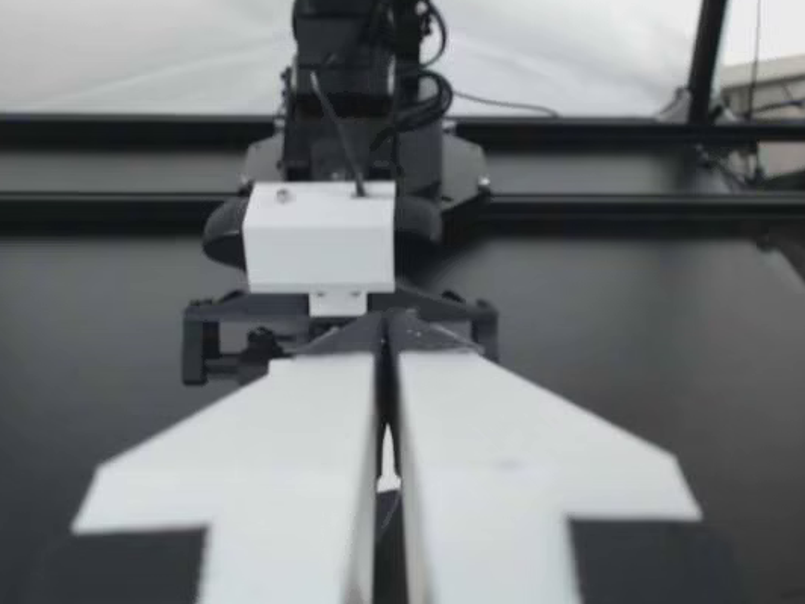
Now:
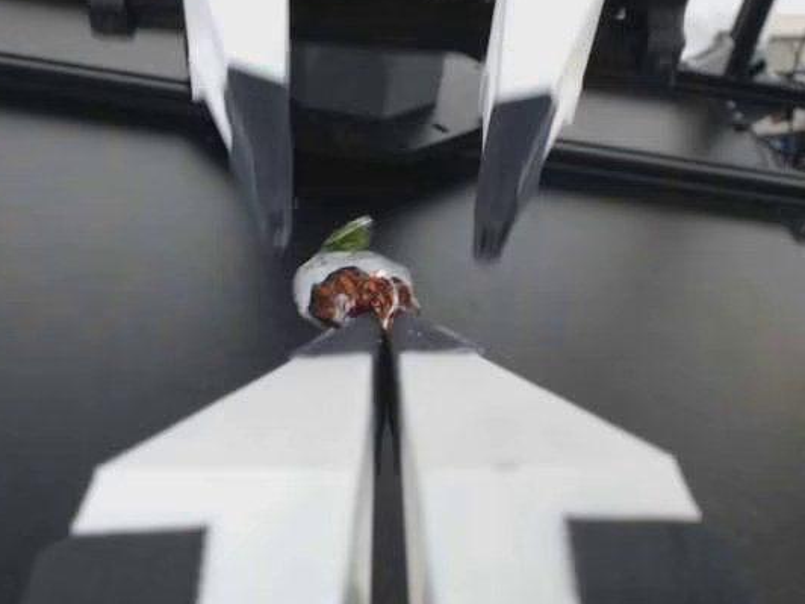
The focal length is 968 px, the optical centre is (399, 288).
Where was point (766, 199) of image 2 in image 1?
[733, 217]
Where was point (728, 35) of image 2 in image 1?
[685, 89]
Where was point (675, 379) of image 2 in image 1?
[664, 363]
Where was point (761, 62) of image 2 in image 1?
[718, 107]
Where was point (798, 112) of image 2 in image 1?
[761, 145]
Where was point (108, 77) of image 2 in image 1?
[181, 200]
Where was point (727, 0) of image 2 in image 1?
[678, 62]
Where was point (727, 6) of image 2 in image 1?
[679, 67]
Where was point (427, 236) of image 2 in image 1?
[451, 284]
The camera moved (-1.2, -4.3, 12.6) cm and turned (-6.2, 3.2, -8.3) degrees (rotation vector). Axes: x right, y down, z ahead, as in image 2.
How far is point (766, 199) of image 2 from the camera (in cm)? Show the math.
In image 1: (733, 217)
Lens distortion: small
With the camera's turn undone = (733, 217) rotated by (6.2, -3.2, 8.3) degrees = (691, 158)
Disparity in x = 691 - 766 = -75 px
Pixels from centre = 691 - 399 = 292 px
Depth = (focal length × move right - pixels from centre × move ahead) / disparity = (968 × (-1.2) - 292 × 12.6) / (-75) = (-1161.6 - 3679.2) / (-75) = -4840.8 / (-75) = 64.5 cm
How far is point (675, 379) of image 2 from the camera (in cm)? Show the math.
In image 1: (664, 363)
Lens distortion: small
With the camera's turn undone = (664, 363) rotated by (6.2, -3.2, 8.3) degrees = (600, 291)
Disparity in y = 291 - 379 = -88 px
Pixels from centre = 291 - 288 = 3 px
Depth = (focal length × move down - pixels from centre × move ahead) / disparity = (968 × (-4.3) - 3 × 12.6) / (-88) = (-4162.4 - 37.8) / (-88) = -4200.2 / (-88) = 47.7 cm
